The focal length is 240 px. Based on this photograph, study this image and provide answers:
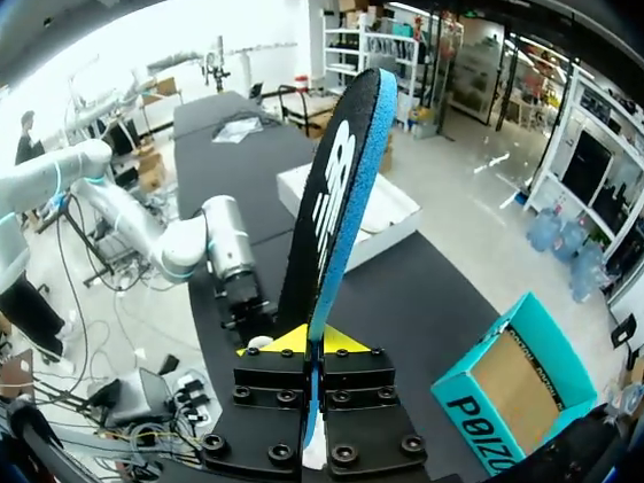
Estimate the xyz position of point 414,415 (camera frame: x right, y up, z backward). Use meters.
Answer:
(0.197, -0.366, -0.385)

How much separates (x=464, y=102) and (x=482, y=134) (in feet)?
4.680

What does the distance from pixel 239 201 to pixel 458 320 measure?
804 millimetres

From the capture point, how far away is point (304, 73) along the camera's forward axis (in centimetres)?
420.5

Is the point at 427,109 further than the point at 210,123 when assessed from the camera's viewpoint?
Yes

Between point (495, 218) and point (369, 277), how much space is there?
2123mm

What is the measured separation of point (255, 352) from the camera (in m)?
0.084

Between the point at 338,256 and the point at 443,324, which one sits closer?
the point at 338,256

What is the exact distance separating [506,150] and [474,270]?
3.164 m

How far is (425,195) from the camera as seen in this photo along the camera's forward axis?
217.2 centimetres

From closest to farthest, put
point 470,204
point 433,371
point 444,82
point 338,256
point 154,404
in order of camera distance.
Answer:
point 338,256
point 433,371
point 154,404
point 470,204
point 444,82

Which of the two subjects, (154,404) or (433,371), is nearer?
(433,371)

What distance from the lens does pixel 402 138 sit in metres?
3.052

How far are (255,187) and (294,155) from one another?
281 mm

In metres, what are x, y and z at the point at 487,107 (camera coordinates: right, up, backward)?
(3.682, 2.952, -3.842)

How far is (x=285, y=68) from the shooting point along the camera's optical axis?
3962mm

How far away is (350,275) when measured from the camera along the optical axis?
0.631m

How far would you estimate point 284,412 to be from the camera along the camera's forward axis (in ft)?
0.206

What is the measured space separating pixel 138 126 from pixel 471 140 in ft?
19.371

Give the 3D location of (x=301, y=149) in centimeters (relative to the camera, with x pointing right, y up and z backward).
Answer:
(-9.8, 44.1, -110.9)

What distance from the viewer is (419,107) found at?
2.879 metres

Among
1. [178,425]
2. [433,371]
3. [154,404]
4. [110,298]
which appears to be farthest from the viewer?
[110,298]

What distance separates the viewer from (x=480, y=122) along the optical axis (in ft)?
13.257
